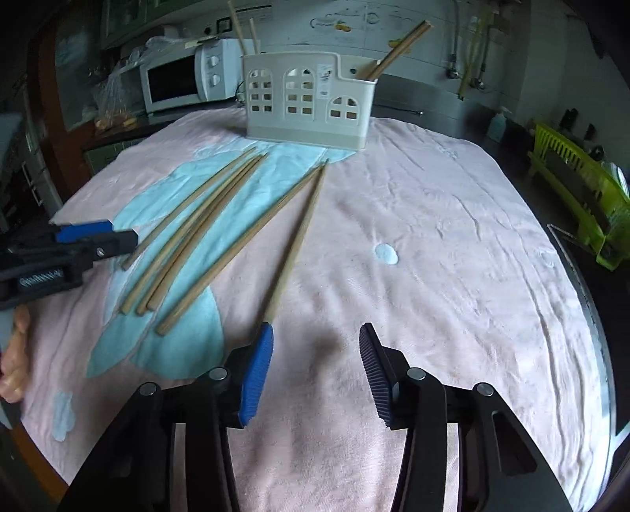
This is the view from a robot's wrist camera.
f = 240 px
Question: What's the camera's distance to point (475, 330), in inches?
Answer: 5.5 inches.

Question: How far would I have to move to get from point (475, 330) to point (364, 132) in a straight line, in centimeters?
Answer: 28.9 centimeters.

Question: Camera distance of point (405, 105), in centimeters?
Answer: 78.2 centimeters.

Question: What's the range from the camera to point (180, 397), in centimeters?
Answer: 6.0 centimeters.

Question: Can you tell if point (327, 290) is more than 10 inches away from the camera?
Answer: Nope.

